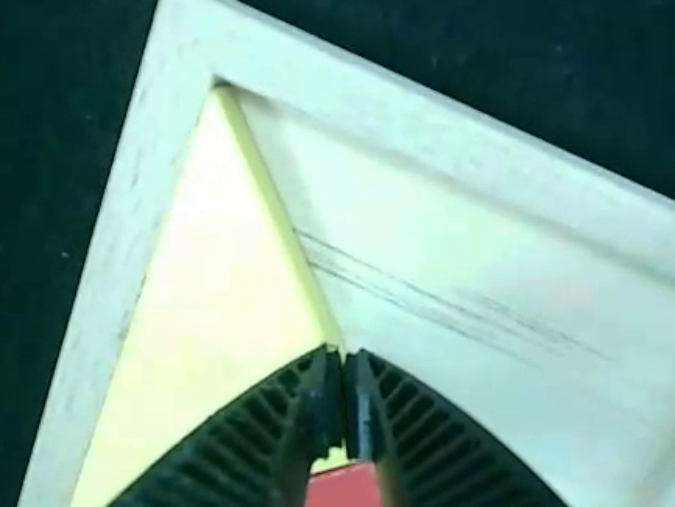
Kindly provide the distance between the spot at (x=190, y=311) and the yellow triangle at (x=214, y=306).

Approx. 0.4 cm.

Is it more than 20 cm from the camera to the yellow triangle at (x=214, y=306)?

No.

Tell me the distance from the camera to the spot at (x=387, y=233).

Approx. 11.4 cm.

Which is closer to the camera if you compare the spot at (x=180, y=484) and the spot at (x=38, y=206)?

The spot at (x=180, y=484).

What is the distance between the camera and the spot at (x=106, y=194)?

Approx. 11.4 cm.

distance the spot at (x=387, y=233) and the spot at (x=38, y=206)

Approx. 5.7 cm.

